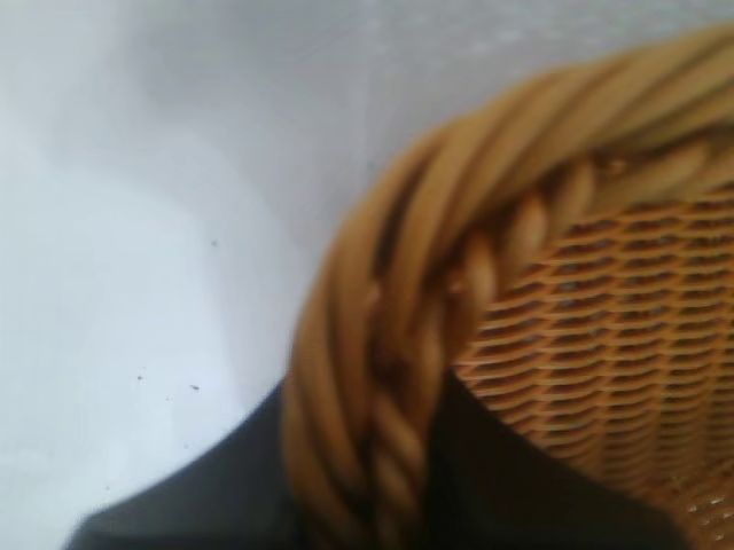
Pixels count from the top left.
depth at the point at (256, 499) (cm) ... 6
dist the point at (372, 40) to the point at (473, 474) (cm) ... 11
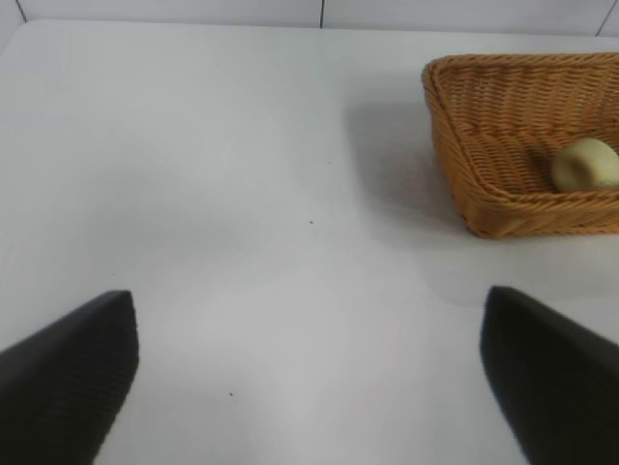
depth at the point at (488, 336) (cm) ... 12
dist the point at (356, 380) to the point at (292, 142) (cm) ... 26
